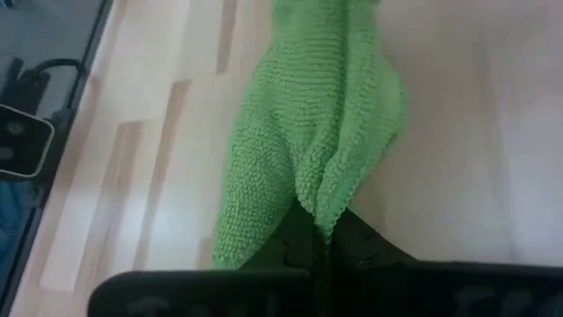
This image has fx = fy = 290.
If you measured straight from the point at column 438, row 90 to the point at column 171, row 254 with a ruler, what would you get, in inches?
6 in
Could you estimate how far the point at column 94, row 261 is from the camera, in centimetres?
17 cm
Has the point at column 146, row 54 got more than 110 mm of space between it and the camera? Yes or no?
yes
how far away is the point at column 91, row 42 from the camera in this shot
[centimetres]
25 cm
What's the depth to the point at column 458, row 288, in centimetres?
4 cm
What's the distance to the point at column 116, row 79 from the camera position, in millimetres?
216 mm
